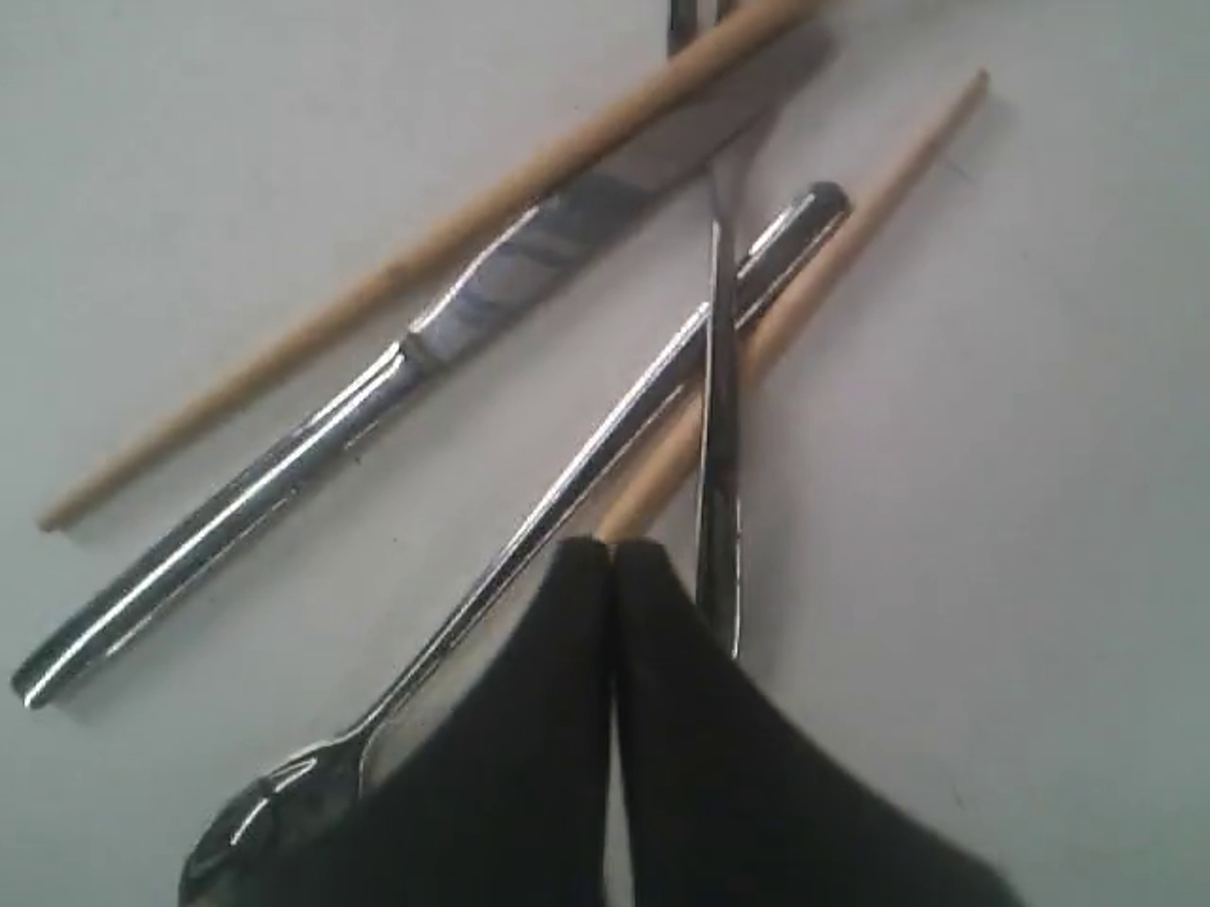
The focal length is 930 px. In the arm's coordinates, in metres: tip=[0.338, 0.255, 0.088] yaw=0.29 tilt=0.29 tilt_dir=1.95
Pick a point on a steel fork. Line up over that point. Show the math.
Steel fork: at (717, 378)
Where the gripper would land: (603, 540)
Error right in the image ~ 0.023 m
Error up in the image ~ 0.036 m
Image right, in the arm's axes = (cos(yaw), sin(yaw)) = (cos(0.29), sin(0.29)) = (0.958, 0.286)
Image up, in the arm's axes = (-sin(yaw), cos(yaw)) = (-0.286, 0.958)
Move = error right * image right + error up * image up = 0.023 * (0.958, 0.286) + 0.036 * (-0.286, 0.958) = (0.012, 0.041) m
Goal = tip + move = (0.338, 0.255) + (0.012, 0.041) = (0.350, 0.296) m
Distance to move = sqrt(0.012**2 + 0.041**2) = 0.043 m
Lined up already (within 0.02 m)? 0.043 >= 0.02, so no
